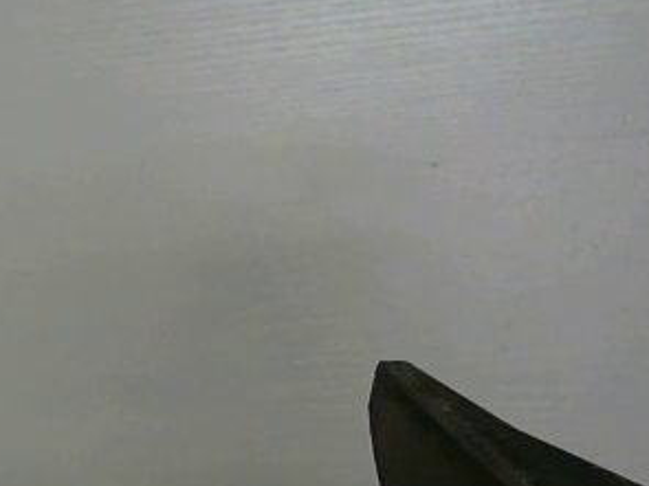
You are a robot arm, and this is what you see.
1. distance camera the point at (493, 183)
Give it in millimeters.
About 394mm
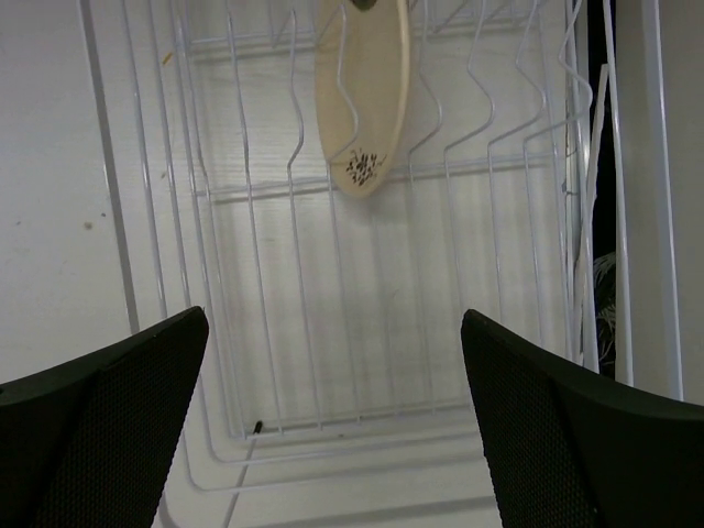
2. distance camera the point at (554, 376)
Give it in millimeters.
About 87mm
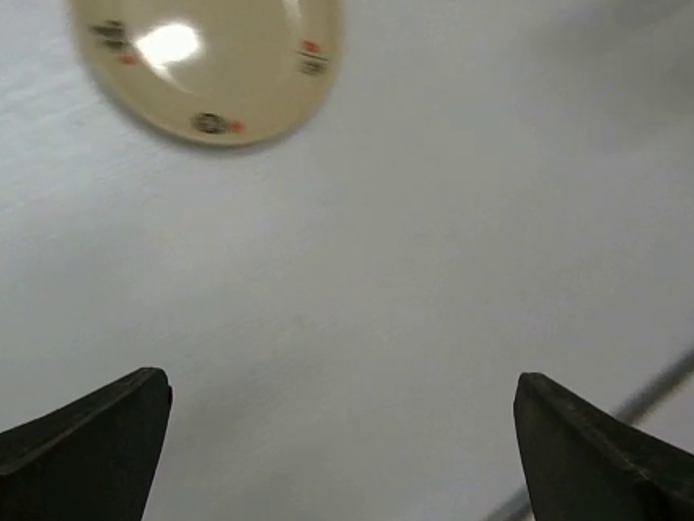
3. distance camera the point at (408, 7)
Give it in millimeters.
About 426mm
